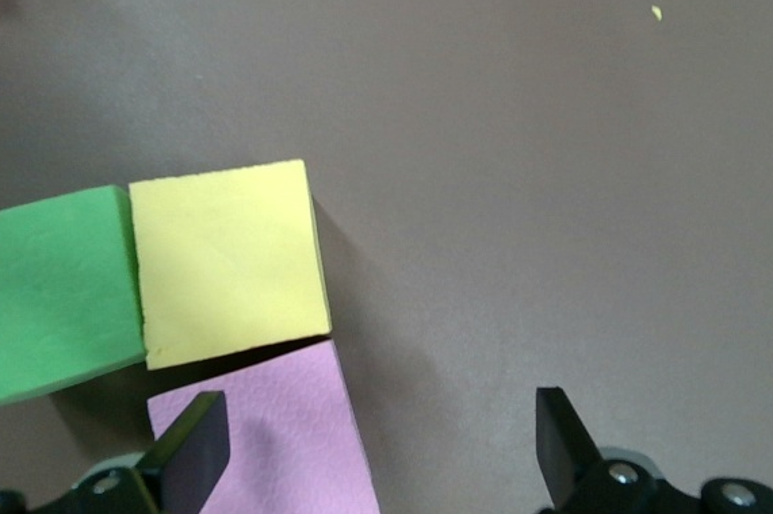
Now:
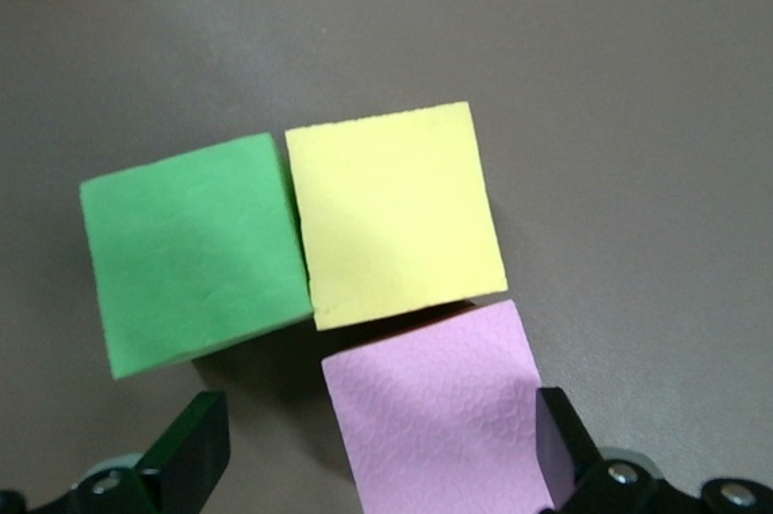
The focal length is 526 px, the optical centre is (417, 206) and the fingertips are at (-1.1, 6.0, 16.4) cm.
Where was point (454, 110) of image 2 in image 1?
[290, 167]
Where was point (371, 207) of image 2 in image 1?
[206, 256]
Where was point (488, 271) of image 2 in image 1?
[311, 315]
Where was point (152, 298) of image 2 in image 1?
out of view
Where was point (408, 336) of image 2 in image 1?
[231, 375]
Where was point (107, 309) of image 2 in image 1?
out of view
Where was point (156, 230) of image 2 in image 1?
out of view
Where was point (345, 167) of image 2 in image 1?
[184, 219]
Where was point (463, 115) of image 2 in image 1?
[298, 172]
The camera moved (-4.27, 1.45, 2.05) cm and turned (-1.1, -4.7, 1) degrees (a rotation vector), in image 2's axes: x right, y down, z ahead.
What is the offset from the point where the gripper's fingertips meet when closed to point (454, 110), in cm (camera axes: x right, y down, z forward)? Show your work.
Same point in image 1: (290, 167)
Lens distortion: small
Without the rotation = (290, 167) rotated by (1.1, 4.7, -1) degrees = (334, 159)
Disparity in x = 334 - 454 = -120 px
Pixels from centre = 334 - 417 = -83 px
Depth = (focal length * move right - pixels from centre * move ahead) / disparity = (526 * (-4.27) - (-83) * 2.05) / (-120) = (-2246.02 - (-170.15)) / (-120) = -2075.87 / (-120) = 17.3 cm
Right of the camera = (x - centre x) * depth / focal length = (454 - 417) * 17.3 / 526 = 1.2 cm
Down from the camera = (y - centre y) * depth / focal length = (110 - 206) * 17.3 / 526 = -3.2 cm
From the fingertips = (right, down, depth) - fingertips = (1.2, -3.2, 17.3) - (-1.1, 6.0, 16.4) = (2.3, -9.2, 0.9) cm
Would the fingertips close on that exact spot? no
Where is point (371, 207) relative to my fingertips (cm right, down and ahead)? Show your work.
Same point in image 1: (206, 256)
Lens distortion: small
Without the rotation = (206, 256) rotated by (1.1, 4.7, -1) degrees = (256, 248)
Disparity in x = 256 - 371 = -115 px
Pixels from centre = 256 - 417 = -161 px
Depth = (focal length * move right - pixels from centre * move ahead) / disparity = (526 * (-4.27) - (-161) * 2.05) / (-115) = (-2246.02 - (-330.05)) / (-115) = -1915.97 / (-115) = 16.7 cm
Right of the camera = (x - centre x) * depth / focal length = (371 - 417) * 16.7 / 526 = -1.5 cm
Down from the camera = (y - centre y) * depth / focal length = (207 - 206) * 16.7 / 526 = 0.0 cm
From the fingertips = (right, down, depth) - fingertips = (-1.5, 0.0, 16.7) - (-1.1, 6.0, 16.4) = (-0.4, -6.0, 0.3) cm
Would the fingertips close on that exact spot? no
